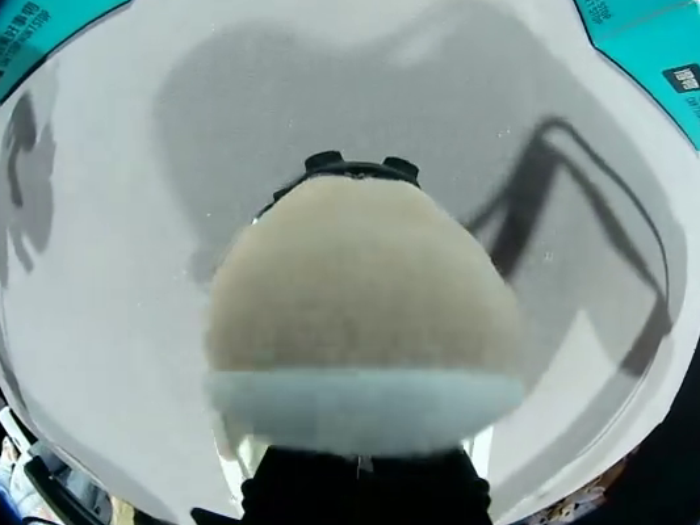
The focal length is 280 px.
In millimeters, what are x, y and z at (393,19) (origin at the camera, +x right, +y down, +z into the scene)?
(23, -142, 115)

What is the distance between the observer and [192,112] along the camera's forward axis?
0.120 m

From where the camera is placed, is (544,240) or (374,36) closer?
(374,36)

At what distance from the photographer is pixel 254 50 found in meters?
0.116

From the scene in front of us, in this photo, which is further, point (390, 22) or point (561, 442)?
point (561, 442)

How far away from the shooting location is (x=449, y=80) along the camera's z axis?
124mm

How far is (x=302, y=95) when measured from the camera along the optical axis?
123 mm

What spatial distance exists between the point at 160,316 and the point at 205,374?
0.045 metres

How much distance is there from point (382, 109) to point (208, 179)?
0.319 ft

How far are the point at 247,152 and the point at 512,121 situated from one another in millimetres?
151

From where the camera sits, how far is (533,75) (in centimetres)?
12.3

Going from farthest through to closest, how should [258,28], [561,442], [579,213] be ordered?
[561,442], [579,213], [258,28]

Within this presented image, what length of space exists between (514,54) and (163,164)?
227 millimetres

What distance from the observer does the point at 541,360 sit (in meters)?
0.158

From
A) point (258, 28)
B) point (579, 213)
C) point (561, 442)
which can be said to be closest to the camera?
point (258, 28)

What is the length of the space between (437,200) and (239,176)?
4.02 inches

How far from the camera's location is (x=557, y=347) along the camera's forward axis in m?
0.158

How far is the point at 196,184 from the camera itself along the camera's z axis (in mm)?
128

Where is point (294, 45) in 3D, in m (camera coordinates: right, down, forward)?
(-0.032, -0.118, 0.117)

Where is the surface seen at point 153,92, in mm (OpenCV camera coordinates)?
(-123, -102, 115)

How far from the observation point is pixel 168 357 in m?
0.145

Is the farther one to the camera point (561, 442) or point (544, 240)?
point (561, 442)

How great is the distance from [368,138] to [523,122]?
0.321 feet
